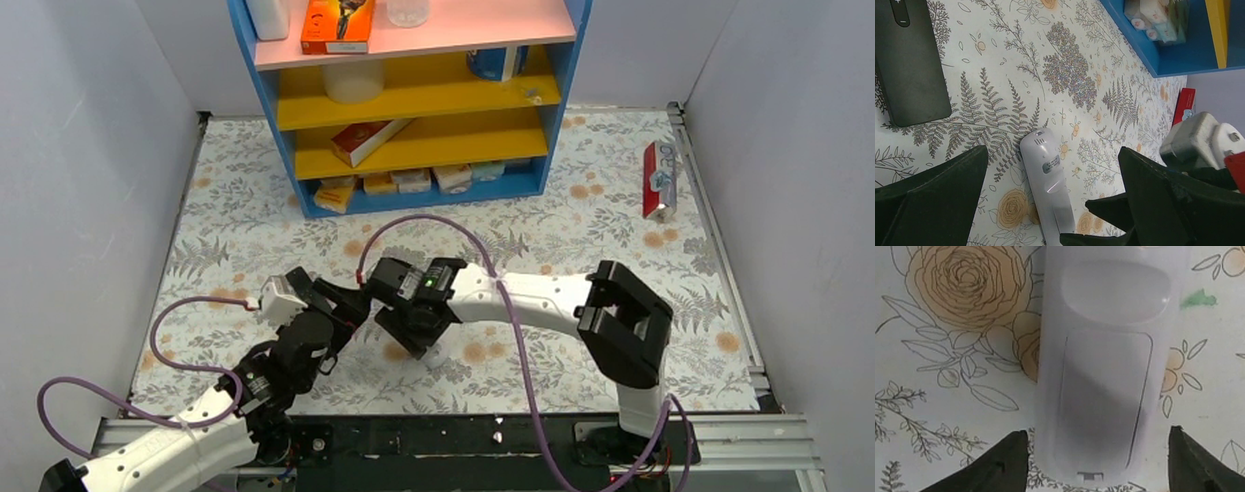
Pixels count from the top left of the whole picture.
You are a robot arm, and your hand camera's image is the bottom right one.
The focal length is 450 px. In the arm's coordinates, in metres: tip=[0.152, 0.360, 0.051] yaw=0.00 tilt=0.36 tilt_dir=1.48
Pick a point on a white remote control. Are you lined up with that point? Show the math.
White remote control: at (1118, 275)
Where the gripper would land: (1097, 418)
Offset right in the picture ≈ 0.006 m
Offset up in the picture ≈ 0.052 m
Picture right, in the arm's axes = (cos(yaw), sin(yaw)) = (cos(0.00), sin(0.00)) = (1.000, 0.000)
Picture up, in the arm's axes = (-sin(yaw), cos(yaw)) = (0.000, 1.000)
Move = offset right × picture right + offset up × picture up = 0.006 × (1.000, 0.000) + 0.052 × (0.000, 1.000) = (0.006, 0.052) m
New position = tip + move = (0.152, 0.360) + (0.006, 0.052) = (0.158, 0.412) m
Length of the move = √(0.006² + 0.052²) = 0.052 m
Lined up (within 0.02 m)? 0.052 ≥ 0.02, so no
